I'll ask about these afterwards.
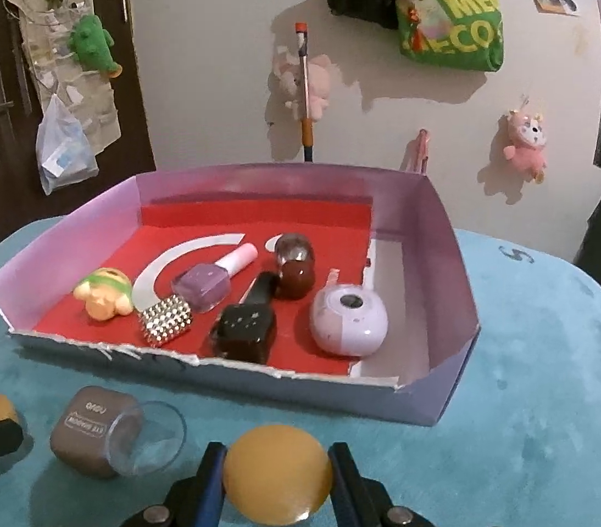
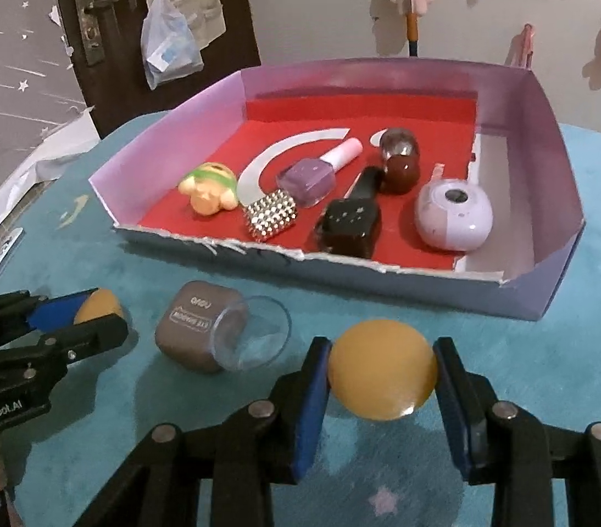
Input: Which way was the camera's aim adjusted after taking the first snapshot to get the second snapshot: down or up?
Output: Down.
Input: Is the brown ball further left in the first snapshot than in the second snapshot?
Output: Yes.
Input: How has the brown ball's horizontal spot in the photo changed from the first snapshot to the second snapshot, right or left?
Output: Right.
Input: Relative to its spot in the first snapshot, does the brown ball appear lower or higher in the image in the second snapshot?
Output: Higher.
